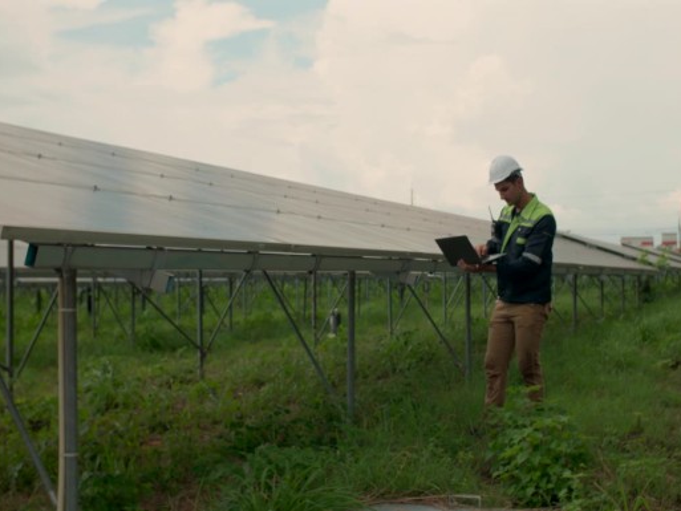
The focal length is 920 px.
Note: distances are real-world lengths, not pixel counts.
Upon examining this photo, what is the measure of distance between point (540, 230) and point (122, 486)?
2.78 m

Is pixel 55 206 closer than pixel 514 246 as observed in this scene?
Yes

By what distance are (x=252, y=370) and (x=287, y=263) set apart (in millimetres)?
3642

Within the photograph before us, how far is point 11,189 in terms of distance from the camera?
463cm

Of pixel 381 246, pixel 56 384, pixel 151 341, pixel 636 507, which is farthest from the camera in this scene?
pixel 151 341

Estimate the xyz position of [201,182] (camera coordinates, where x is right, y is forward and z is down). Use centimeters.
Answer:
(-130, 865, -68)

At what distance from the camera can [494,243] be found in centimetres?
583

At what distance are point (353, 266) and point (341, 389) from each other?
2023 millimetres

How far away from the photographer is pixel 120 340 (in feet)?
43.8

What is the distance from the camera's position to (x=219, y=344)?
12.8 meters

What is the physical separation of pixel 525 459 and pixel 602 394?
2965mm

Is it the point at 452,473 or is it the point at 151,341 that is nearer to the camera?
the point at 452,473

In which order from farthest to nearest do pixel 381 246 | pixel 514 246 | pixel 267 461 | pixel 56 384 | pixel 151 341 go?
pixel 151 341
pixel 56 384
pixel 381 246
pixel 514 246
pixel 267 461

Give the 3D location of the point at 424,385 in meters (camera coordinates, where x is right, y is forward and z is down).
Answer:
(0.71, 7.74, 1.10)

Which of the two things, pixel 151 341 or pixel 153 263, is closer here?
pixel 153 263

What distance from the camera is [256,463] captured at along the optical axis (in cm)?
455

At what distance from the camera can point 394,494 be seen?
178 inches

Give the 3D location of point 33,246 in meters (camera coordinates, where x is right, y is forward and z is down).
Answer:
(-1.22, 3.71, -0.04)

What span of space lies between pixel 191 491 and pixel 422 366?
13.8 ft

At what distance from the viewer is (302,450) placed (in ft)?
16.1

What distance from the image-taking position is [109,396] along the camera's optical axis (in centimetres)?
702

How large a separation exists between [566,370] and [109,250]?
207 inches

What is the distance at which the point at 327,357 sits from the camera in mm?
9599
